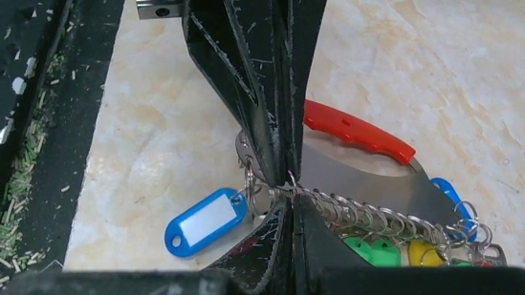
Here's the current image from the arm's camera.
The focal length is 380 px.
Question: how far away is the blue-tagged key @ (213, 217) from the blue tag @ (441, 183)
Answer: 153 mm

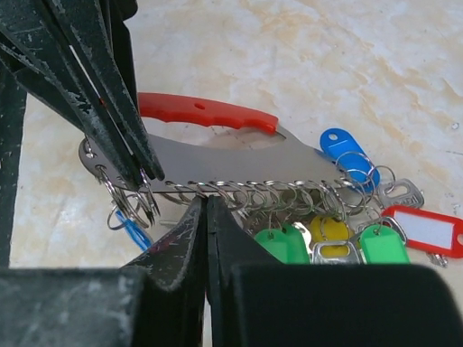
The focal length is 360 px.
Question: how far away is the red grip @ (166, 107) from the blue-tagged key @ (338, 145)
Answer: 107 mm

